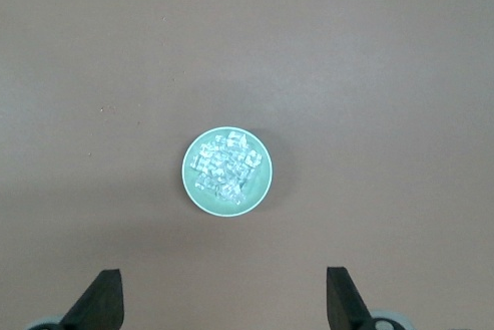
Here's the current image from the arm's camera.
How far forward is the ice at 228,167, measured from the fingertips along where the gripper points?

Roughly 0.443 meters

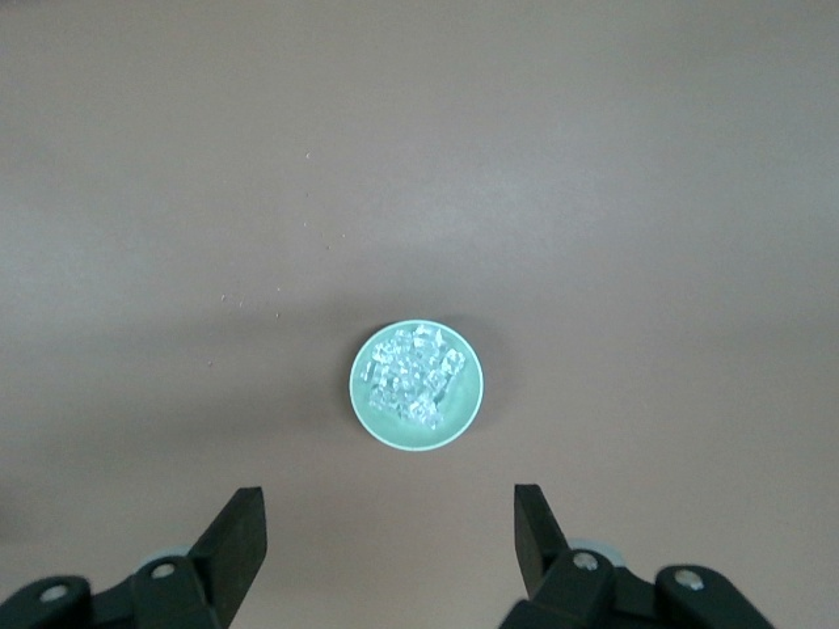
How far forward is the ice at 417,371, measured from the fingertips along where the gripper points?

Roughly 0.372 meters

